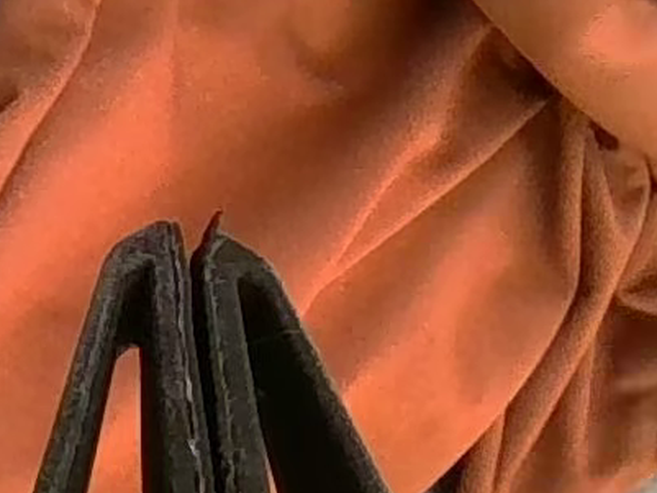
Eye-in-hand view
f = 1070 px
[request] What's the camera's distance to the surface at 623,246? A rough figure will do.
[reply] about 15 inches
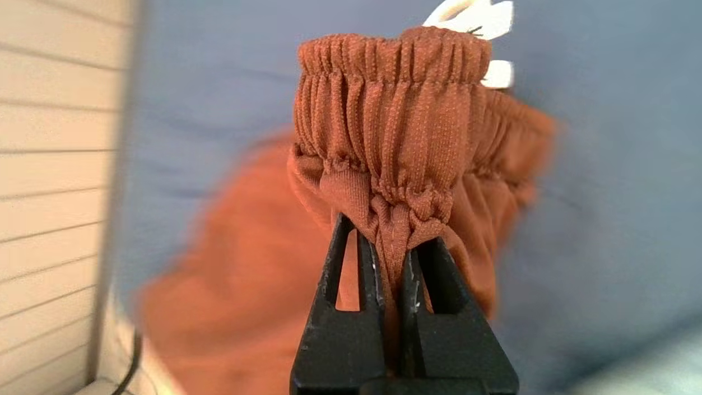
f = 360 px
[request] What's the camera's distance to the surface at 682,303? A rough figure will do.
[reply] about 7 inches
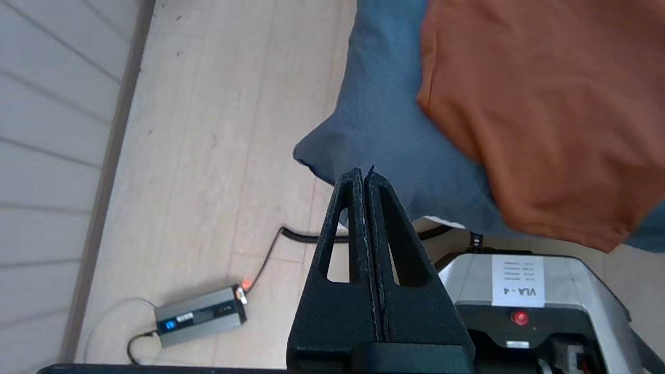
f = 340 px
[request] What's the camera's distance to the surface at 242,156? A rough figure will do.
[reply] about 33 inches
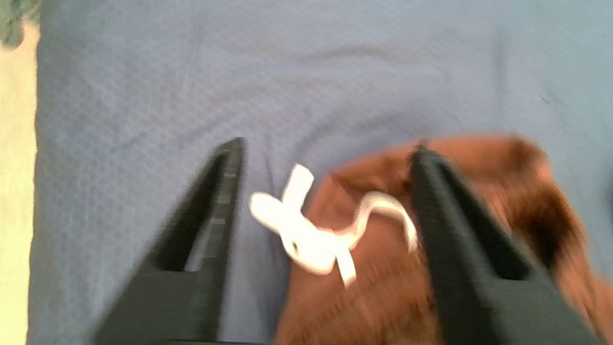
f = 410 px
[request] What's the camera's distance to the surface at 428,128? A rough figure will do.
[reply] about 13 inches
